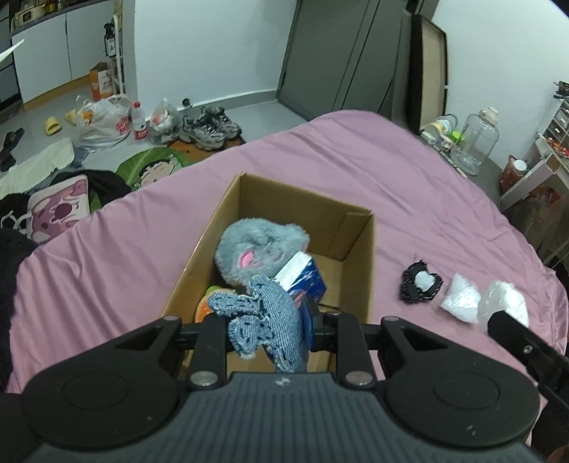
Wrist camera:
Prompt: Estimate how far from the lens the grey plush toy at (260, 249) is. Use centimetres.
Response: 26.2 cm

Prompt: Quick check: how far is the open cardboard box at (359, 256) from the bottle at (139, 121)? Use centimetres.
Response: 119.3 cm

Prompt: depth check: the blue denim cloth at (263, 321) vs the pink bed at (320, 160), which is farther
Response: The pink bed

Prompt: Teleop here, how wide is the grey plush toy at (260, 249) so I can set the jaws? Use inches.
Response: 3.3 in

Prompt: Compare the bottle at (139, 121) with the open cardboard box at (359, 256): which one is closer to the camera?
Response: The open cardboard box

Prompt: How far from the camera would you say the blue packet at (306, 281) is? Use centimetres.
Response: 23.8 cm

